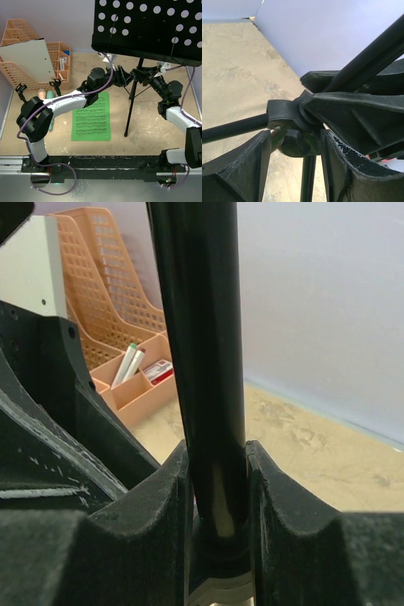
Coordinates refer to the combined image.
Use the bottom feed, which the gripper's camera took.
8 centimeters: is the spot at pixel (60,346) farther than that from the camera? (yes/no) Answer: yes
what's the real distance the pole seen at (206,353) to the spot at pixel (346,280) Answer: 47.1 centimeters
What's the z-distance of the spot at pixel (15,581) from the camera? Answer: 3.2 centimeters
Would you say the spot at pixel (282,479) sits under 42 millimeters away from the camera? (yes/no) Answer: no
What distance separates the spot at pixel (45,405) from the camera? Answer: 19.1 centimeters
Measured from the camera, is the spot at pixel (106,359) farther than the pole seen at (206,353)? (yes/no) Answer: yes
